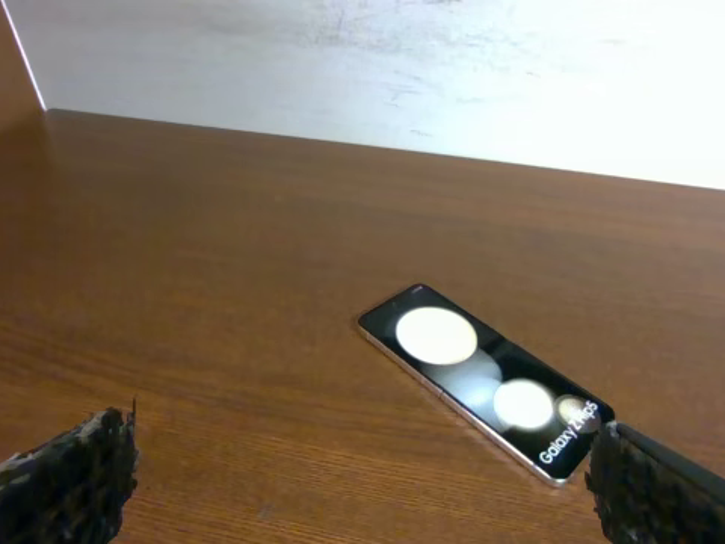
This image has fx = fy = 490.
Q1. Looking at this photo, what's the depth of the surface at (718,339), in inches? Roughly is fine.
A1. 14 inches

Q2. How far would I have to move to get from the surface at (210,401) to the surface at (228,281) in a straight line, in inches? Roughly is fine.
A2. 5 inches

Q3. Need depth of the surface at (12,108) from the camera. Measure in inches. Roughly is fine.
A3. 25 inches

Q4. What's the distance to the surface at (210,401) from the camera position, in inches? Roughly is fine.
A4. 12 inches

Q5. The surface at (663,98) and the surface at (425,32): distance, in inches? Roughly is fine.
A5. 11 inches

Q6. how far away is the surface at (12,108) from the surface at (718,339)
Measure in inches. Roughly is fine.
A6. 32 inches

